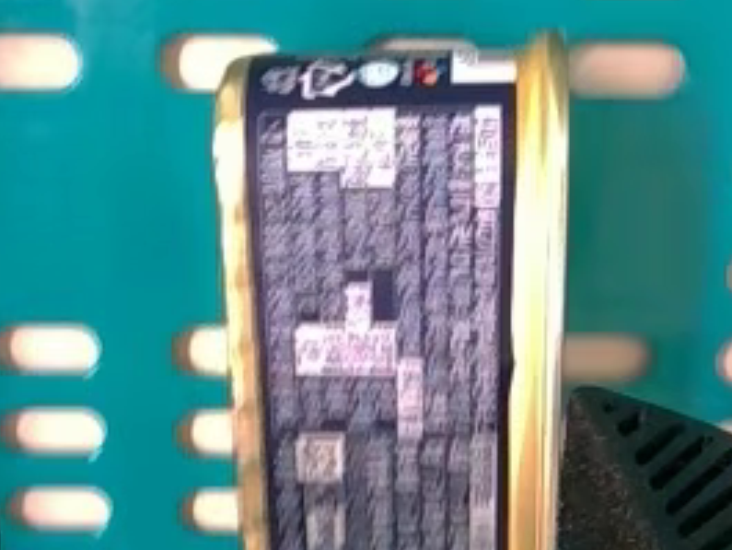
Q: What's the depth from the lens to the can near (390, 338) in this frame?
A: 16.3 centimetres.
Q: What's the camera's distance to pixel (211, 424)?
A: 22.2 centimetres.
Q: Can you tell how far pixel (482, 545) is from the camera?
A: 16.7 centimetres.
